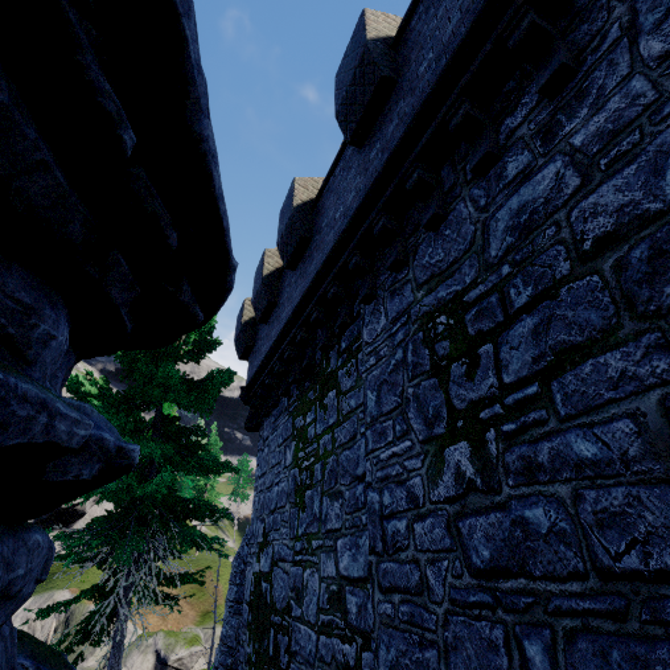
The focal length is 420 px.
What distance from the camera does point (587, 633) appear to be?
279 cm

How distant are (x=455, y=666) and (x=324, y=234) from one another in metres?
6.96

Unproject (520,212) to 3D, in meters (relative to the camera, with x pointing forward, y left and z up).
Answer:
(3.94, -1.80, 1.20)

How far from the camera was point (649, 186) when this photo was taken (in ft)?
9.03

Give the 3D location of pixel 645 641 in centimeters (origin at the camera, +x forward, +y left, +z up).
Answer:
(245, -180, -176)

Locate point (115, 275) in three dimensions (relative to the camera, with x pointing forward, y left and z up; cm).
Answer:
(418, 210, 59)

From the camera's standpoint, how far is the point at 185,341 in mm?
14754

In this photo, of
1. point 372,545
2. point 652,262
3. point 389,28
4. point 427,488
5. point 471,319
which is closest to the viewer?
point 652,262

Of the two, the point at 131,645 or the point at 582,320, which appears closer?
the point at 582,320

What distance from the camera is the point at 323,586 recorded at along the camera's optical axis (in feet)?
22.9

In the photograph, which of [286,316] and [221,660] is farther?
[221,660]

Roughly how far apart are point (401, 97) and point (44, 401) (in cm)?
573

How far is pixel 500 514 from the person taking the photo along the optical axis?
364cm

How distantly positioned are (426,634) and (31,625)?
4734cm

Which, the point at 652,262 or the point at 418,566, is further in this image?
the point at 418,566

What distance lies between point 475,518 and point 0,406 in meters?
3.66

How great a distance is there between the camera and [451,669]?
3.94 metres

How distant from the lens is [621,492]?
268cm

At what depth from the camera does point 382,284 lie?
6681 millimetres

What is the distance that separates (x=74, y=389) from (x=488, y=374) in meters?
12.5

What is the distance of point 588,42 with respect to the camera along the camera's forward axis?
11.2 ft

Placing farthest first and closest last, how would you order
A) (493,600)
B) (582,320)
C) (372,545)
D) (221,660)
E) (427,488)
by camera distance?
(221,660), (372,545), (427,488), (493,600), (582,320)

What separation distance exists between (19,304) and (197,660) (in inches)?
1653
